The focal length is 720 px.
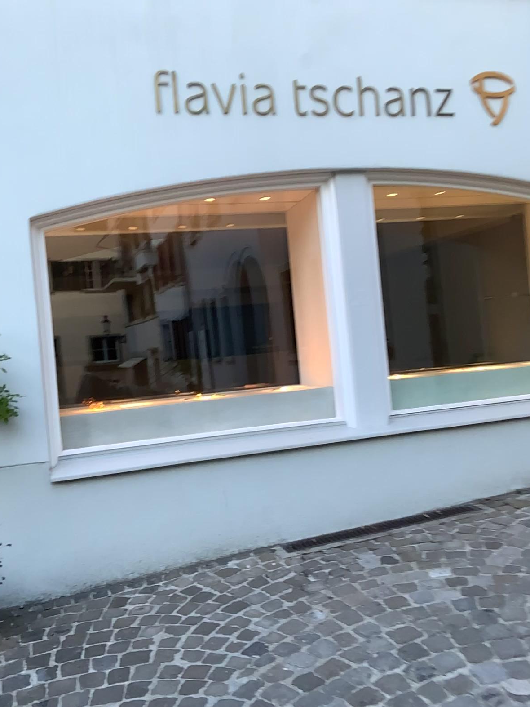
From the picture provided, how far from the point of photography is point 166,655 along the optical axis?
104 inches

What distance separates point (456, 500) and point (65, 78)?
113 inches

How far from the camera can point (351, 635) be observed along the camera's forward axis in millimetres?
2595

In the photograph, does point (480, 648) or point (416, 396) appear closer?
point (480, 648)

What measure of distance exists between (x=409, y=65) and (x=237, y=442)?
222cm

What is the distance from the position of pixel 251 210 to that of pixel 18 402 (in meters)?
1.62

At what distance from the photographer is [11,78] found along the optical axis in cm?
322

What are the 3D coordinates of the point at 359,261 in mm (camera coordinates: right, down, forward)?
(498, -490, 3800)

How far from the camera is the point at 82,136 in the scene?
3315 mm

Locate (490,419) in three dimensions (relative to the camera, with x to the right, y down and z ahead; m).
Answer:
(1.23, 0.36, 3.94)

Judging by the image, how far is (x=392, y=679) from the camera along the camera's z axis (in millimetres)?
2299

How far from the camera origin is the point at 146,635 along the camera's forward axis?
9.22 ft

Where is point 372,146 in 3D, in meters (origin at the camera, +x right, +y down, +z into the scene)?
(0.56, -1.08, 3.73)

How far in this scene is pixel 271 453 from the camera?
11.7 feet

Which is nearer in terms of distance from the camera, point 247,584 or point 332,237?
point 247,584

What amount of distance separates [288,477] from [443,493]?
2.82ft

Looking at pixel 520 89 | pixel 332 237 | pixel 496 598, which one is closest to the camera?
pixel 496 598

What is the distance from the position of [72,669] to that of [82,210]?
6.33 feet

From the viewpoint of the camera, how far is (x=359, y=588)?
9.85 feet

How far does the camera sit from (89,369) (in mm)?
3514

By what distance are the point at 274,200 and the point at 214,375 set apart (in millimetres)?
1003

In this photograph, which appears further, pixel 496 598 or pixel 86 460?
pixel 86 460

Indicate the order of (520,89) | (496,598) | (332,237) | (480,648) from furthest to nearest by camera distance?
(520,89) → (332,237) → (496,598) → (480,648)
